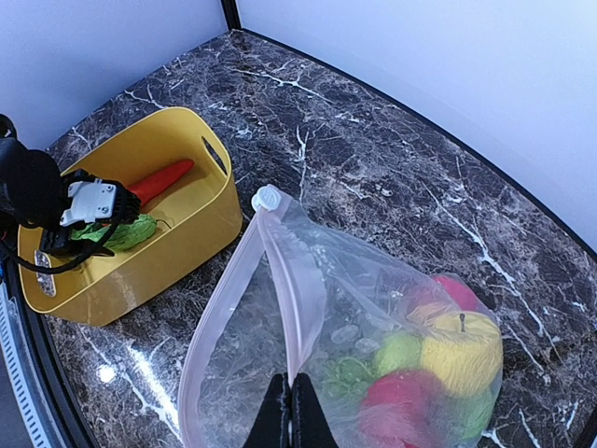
The photo places pixel (264, 159) at a depth of 49.9 centimeters.
Pixel (440, 232) lies at roughly 40.2 centimeters from the camera.
The distance from the camera to pixel (282, 157) is 49.8 centimeters.
Of pixel (258, 119) and pixel (139, 326), nearest the camera position is pixel (139, 326).
